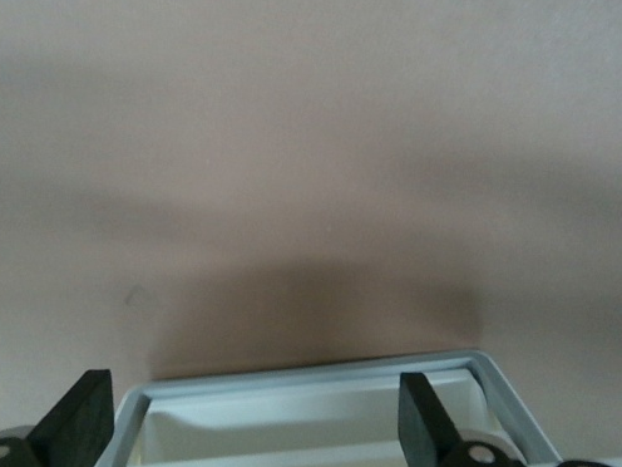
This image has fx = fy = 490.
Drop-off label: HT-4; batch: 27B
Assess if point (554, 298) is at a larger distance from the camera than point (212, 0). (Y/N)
Y.
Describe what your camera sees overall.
Most of the view is a plain beige surface with soft, blurry shadows across it. At the bottom is part of a pale container-like object with a grey rim, and two dark gripper fingers reach in from the lower edge.
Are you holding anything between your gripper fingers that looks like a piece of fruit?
No, no fruit.
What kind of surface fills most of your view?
A plain, pale beige surface.
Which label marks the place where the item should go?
The item should go to the place labelled HT-4.
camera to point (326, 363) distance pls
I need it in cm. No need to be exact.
39
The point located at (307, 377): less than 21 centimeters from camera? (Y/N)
N.
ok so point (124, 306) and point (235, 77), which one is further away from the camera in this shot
point (124, 306)
